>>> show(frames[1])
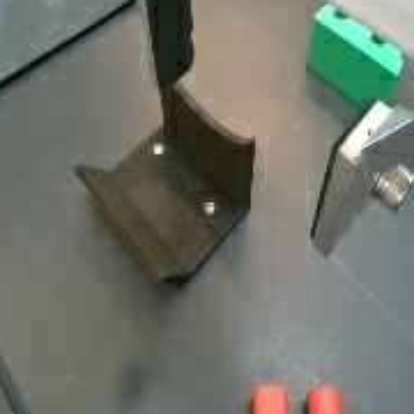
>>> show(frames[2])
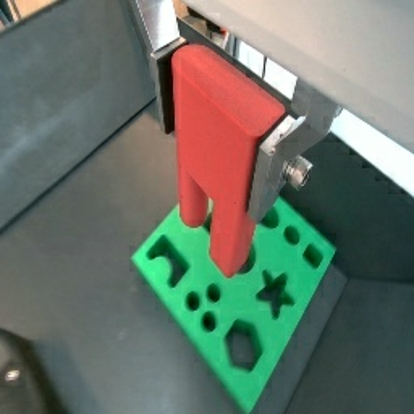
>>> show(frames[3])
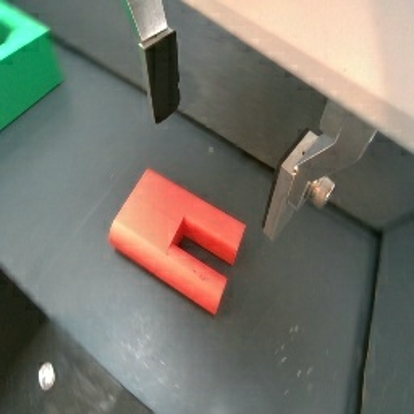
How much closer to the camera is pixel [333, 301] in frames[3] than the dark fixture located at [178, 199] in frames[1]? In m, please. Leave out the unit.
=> 0.125
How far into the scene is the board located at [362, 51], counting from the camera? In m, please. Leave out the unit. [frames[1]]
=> 0.364
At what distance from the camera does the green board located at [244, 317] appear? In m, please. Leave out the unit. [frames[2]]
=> 0.357
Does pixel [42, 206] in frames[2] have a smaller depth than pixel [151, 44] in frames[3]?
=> No
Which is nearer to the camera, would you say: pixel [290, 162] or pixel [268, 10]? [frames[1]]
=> pixel [290, 162]
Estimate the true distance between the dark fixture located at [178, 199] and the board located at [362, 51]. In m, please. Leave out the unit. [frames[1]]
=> 0.222
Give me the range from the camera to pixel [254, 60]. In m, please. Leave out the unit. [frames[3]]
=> 0.267
